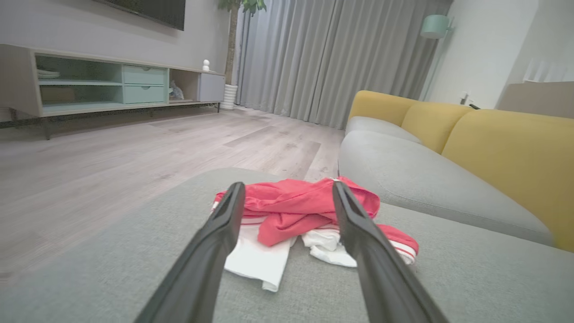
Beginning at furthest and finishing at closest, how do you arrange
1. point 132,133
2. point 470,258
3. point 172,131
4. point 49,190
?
point 172,131 > point 132,133 > point 49,190 > point 470,258

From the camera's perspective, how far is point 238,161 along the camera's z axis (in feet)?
4.93

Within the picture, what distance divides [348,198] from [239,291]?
17.2 cm

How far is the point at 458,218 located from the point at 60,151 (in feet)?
6.09

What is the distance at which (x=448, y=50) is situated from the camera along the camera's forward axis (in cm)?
260.0

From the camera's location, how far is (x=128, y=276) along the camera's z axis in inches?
8.39

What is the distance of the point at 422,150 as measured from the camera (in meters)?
1.20

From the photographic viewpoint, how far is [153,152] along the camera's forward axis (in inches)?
54.22

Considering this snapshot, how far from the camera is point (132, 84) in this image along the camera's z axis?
166.2 centimetres

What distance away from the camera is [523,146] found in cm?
85.2

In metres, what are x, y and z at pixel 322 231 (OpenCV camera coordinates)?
(0.044, 0.077, 0.281)

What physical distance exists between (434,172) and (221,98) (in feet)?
8.76

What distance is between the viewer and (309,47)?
133.70 inches

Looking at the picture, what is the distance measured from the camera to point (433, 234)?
1.198ft

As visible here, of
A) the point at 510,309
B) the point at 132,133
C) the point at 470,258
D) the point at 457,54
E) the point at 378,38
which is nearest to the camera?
the point at 510,309

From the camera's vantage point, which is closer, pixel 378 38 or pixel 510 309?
pixel 510 309

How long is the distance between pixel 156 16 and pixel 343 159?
7.058ft

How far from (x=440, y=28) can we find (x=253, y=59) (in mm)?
2647

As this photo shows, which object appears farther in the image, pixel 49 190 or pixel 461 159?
pixel 461 159

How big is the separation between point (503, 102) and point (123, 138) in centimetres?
268.1

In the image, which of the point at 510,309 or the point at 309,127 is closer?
the point at 510,309

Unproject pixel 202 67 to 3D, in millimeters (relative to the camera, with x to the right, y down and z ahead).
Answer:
(-1122, -1372, 2843)

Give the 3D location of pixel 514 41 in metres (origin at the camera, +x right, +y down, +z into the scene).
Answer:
(1.624, -0.938, 1.465)
